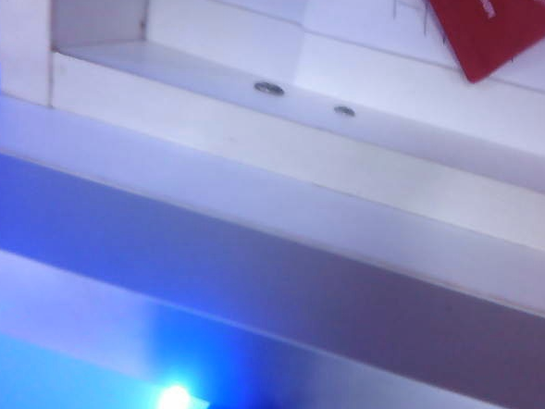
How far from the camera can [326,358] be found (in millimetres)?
79

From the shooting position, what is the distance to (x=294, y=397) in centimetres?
8.1

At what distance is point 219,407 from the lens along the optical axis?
81 millimetres

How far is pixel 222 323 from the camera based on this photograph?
0.267 feet

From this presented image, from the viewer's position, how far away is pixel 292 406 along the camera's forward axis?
0.264ft
